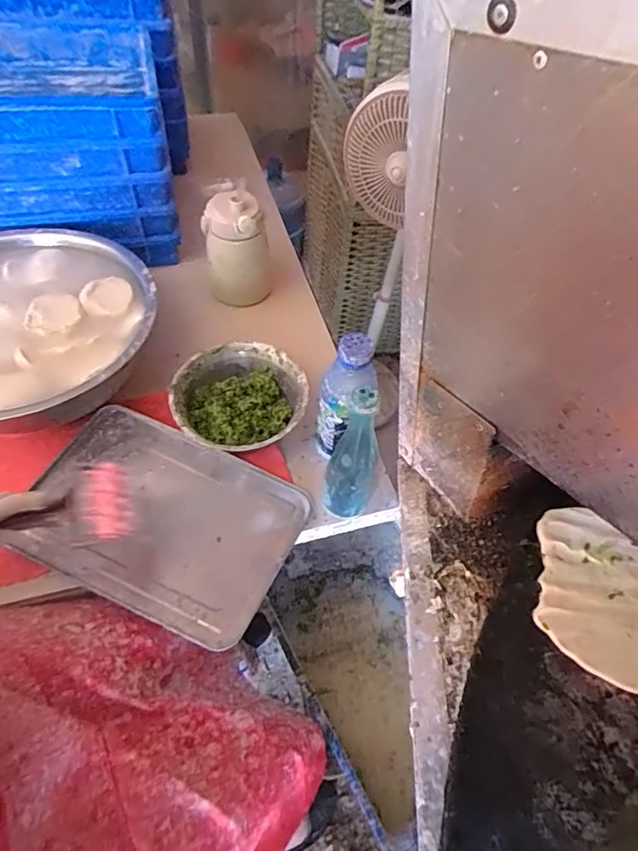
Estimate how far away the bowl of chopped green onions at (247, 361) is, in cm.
70.8
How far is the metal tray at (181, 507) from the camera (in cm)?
62.7
